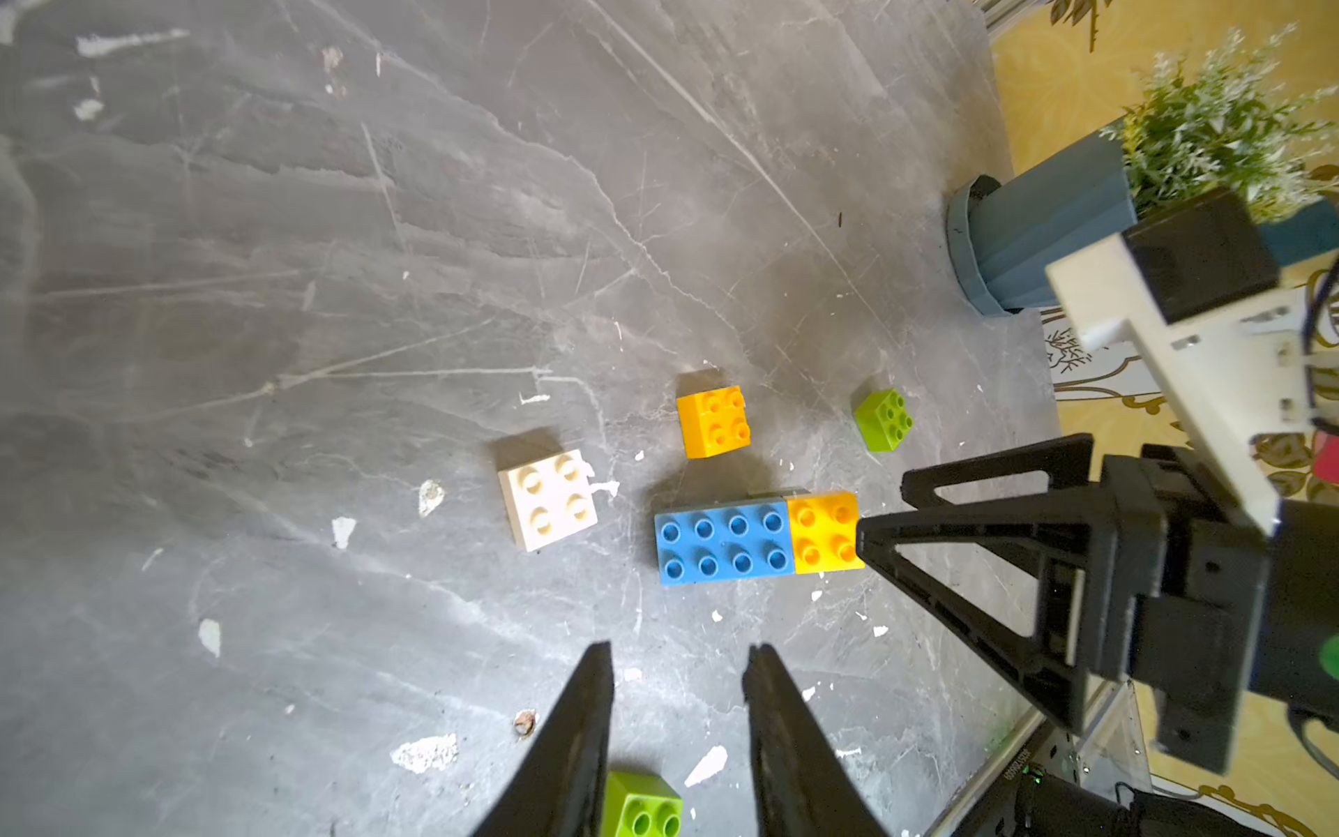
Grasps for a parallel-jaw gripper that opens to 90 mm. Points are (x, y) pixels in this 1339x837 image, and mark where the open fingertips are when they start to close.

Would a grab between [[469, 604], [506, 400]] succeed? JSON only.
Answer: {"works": false, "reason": "slips"}

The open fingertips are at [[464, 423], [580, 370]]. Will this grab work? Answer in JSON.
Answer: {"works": false, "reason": "misses"}

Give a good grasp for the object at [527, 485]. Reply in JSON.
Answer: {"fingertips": [[480, 521], [598, 477]]}

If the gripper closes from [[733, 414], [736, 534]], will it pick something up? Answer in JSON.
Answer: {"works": false, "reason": "blocked"}

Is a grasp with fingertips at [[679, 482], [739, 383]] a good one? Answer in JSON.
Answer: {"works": true}

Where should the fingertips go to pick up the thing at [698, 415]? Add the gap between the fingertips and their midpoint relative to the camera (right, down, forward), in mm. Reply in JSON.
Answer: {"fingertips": [[704, 485], [712, 365]], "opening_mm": 63, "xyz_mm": [21, 8, 259]}

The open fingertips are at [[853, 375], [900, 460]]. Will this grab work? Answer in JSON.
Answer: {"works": true}

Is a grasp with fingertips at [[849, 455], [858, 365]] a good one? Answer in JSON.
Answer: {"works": false, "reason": "slips"}

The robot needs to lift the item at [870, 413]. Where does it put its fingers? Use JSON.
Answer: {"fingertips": [[869, 465], [877, 378]]}

